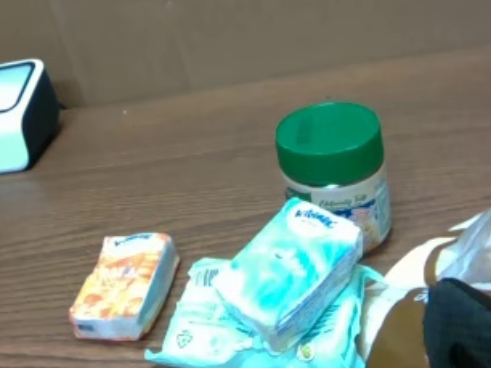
Check whether the width of the orange pack seen at (125,288) is under 40 millimeters.
A) No
B) Yes
Answer:
A)
Is the teal wipes pack seen at (215,347) nearer to the camera than the orange pack seen at (125,288), or the other way round?
A) the teal wipes pack
B) the orange pack
Answer:
A)
What length does the orange pack seen at (125,288) have?
A) 76 millimeters
B) 44 millimeters
C) 15 millimeters
D) 26 millimeters
Answer:
A)
